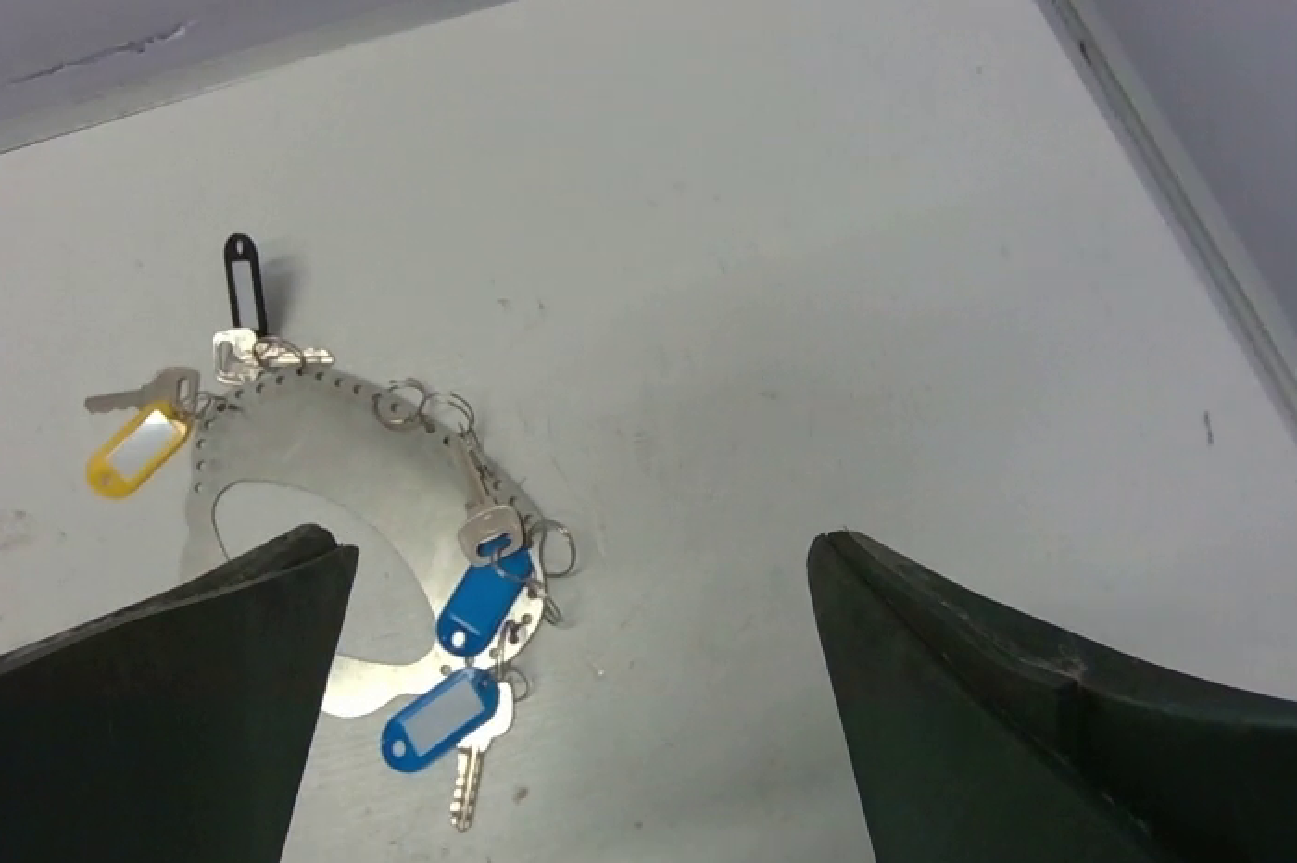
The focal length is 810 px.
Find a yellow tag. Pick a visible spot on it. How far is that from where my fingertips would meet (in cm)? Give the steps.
Where the fingertips would meet: at (576, 541), depth ≈ 14.9 cm
Yellow tag: at (154, 434), depth ≈ 35.2 cm
Forward = object depth − fingertip depth = 35.2 − 14.9 = 20.3 cm
Right of the fingertips ≈ -19.0 cm
Down from the fingertips ≈ -2.2 cm
Straight-line distance = √(forward² + right² + down²) = √(20.3² + (-19.0)² + (-2.2)²) = 27.9 cm
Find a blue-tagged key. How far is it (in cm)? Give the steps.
Position in the image: (438, 721)
Opposite edges: (384, 760), (493, 680)
Size in the image = √((493 − 384)² + (760 − 680)²) = 135 px
Physical size ≈ 5.0 cm
Depth = focal length × physical size ÷ size in the image = 810 × 5.0 ÷ 135 = 30.0 cm
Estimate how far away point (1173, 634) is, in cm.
28.0
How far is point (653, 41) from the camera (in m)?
0.390
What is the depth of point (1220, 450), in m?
0.298
